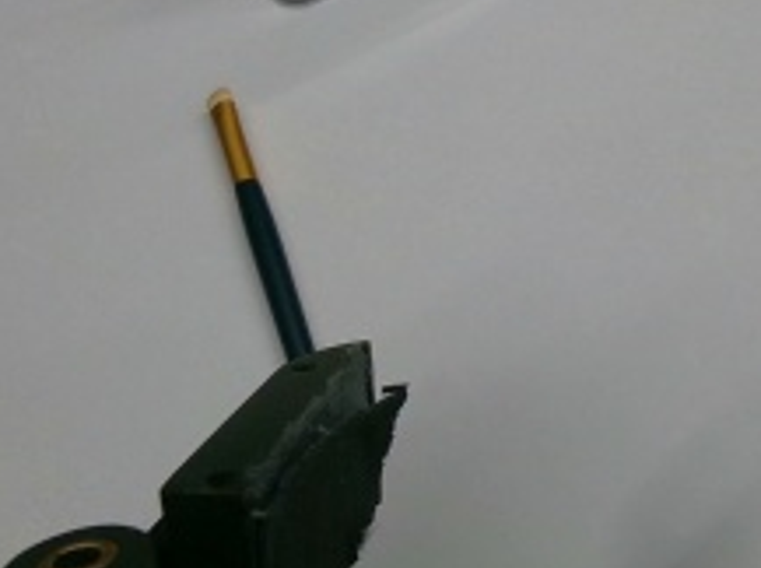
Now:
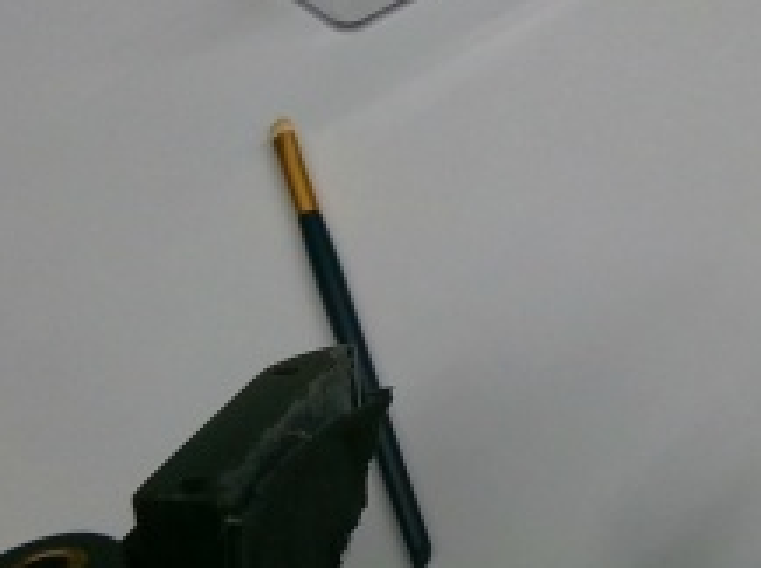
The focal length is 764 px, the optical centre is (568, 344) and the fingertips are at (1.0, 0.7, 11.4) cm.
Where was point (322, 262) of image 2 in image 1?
[260, 233]
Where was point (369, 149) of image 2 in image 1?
[315, 122]
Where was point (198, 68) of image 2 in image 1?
[136, 41]
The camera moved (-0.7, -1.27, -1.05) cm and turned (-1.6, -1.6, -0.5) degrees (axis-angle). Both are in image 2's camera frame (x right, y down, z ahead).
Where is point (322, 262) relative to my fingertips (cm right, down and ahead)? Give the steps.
Same point in image 1: (260, 233)
Lens distortion: small
Without the rotation = (260, 233) rotated by (1.6, 1.6, 0.5) degrees = (284, 210)
Parallax in y = 210 − 262 = -52 px
Pixels from centre = 210 − 344 = -134 px
Depth = (focal length × move down − pixels from centre × move ahead) ÷ parallax = (764 × (-1.27) − (-134) × (-1.05)) ÷ (-52) = (-970.28 − 140.7) ÷ (-52) = -1110.98 ÷ (-52) = 21.4 cm
Right of the camera = (x − centre x) × depth ÷ focal length = (322 − 568) × 21.4 ÷ 764 = -6.9 cm
Down from the camera = (y − centre y) × depth ÷ focal length = (262 − 344) × 21.4 ÷ 764 = -2.3 cm
Offset = (right, down, depth) − fingertips = (-6.9, -2.3, 21.4) − (1.0, 0.7, 11.4) = (-7.9, -3.0, 10.0) cm
If I closed now, would that point be between the fingertips? no
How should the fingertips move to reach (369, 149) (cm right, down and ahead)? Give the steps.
Same point in image 1: (315, 122)
Lens distortion: small
Without the rotation = (315, 122) rotated by (1.6, 1.6, 0.5) degrees = (338, 99)
Parallax in y = 99 − 149 = -50 px
Pixels from centre = 99 − 344 = -245 px
Depth = (focal length × move down − pixels from centre × move ahead) ÷ parallax = (764 × (-1.27) − (-245) × (-1.05)) ÷ (-50) = (-970.28 − 257.25) ÷ (-50) = -1227.53 ÷ (-50) = 24.6 cm
Right of the camera = (x − centre x) × depth ÷ focal length = (369 − 568) × 24.6 ÷ 764 = -6.4 cm
Down from the camera = (y − centre y) × depth ÷ focal length = (149 − 344) × 24.6 ÷ 764 = -6.3 cm
Offset = (right, down, depth) − fingertips = (-6.4, -6.3, 24.6) − (1.0, 0.7, 11.4) = (-7.4, -7.0, 13.2) cm
If I closed now, would that point be between the fingertips? no
